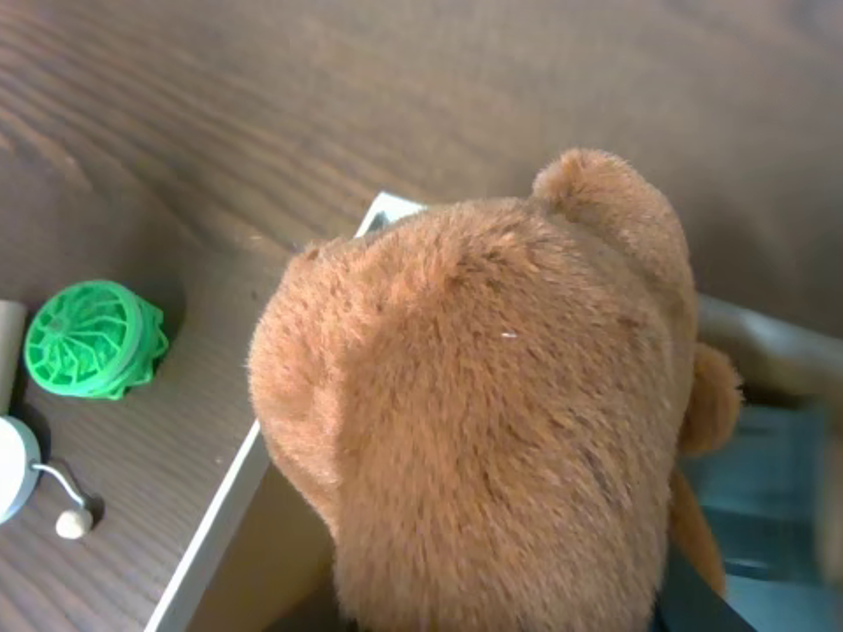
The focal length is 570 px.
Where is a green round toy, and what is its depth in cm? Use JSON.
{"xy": [95, 348], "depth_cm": 23.9}
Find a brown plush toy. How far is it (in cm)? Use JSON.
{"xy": [489, 387], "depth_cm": 6.3}
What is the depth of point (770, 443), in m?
0.164
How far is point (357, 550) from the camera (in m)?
0.061
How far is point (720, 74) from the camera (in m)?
0.284
